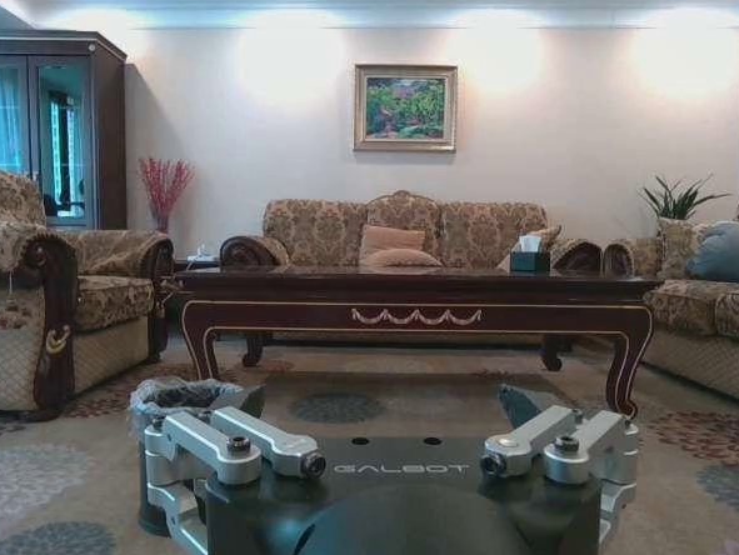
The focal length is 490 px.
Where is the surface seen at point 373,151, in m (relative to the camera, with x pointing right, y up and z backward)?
(0.027, 0.978, -3.819)

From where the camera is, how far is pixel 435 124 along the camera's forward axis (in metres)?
3.793

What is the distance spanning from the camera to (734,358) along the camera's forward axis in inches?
74.10

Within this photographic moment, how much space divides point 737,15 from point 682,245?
2.531 m

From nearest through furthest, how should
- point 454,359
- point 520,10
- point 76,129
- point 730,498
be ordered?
1. point 730,498
2. point 454,359
3. point 76,129
4. point 520,10

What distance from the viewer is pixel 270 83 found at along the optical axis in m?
3.788

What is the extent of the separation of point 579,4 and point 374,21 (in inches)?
61.29

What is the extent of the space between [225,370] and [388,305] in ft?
3.427

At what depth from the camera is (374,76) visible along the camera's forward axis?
3770 mm

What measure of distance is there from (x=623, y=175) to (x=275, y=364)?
3044 mm

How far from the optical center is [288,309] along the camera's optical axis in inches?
68.08

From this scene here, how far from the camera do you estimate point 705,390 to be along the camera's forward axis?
83.36 inches

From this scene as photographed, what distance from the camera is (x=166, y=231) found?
11.971ft

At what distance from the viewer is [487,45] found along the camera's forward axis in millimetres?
3774

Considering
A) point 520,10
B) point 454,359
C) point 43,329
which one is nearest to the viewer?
point 43,329

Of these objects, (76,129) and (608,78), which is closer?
(76,129)

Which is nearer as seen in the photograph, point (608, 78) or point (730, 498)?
point (730, 498)

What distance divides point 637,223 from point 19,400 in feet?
13.248

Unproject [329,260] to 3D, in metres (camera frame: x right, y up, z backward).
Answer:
(-0.287, 0.121, -3.494)

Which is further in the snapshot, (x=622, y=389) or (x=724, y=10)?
(x=724, y=10)

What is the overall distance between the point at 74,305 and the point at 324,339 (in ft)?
4.483

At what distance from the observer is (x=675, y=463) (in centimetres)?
139.1

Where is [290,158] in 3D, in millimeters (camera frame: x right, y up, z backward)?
(-616, 934, -3820)
